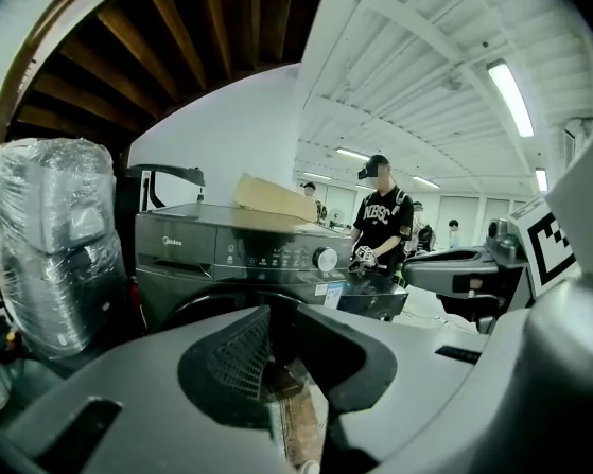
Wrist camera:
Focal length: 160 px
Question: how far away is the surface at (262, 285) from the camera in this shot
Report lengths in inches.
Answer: about 15.0 in

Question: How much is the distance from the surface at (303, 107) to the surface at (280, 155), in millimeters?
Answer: about 1290 mm

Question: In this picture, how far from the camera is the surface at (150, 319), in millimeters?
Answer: about 306 mm

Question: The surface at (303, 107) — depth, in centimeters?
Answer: about 199.9 cm

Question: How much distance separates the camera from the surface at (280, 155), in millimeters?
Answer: about 1459 mm

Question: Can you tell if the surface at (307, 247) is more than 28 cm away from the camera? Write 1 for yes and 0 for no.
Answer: 1

